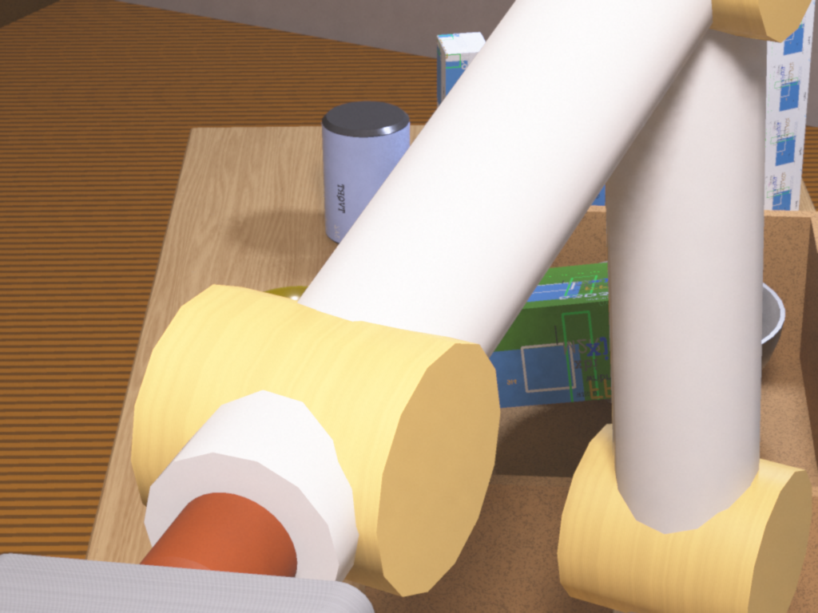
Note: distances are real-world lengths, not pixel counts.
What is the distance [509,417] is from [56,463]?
1.85 meters

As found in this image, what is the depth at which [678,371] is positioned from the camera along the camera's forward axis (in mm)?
965

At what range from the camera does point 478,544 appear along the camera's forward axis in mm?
1235

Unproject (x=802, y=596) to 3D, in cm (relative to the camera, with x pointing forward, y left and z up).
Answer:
(123.1, -23.1, -17.1)

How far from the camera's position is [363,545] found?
71.2 cm

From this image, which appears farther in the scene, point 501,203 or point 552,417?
point 552,417

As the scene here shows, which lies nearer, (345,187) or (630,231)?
(630,231)

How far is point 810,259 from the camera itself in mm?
1537

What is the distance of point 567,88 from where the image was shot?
0.79 m

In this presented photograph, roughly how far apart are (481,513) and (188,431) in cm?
51.1

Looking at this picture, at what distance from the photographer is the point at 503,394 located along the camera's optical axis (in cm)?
126.5

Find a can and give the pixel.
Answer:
(359, 158)

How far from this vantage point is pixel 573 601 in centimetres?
124.7

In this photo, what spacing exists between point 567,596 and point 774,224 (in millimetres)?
420

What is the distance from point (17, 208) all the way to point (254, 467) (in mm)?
3518

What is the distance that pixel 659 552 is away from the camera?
102.3cm

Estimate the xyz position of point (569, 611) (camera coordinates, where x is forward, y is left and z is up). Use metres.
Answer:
(1.251, -0.096, -0.182)

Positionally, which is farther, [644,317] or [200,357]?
[644,317]
